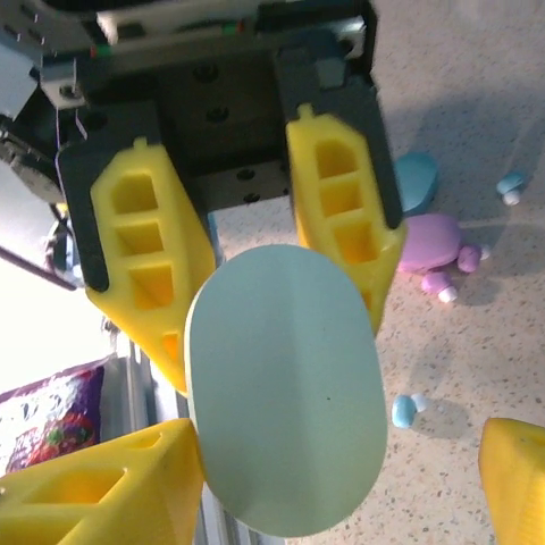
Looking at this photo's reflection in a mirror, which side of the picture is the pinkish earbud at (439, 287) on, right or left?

left

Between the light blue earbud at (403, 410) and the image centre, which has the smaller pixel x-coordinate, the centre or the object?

the centre

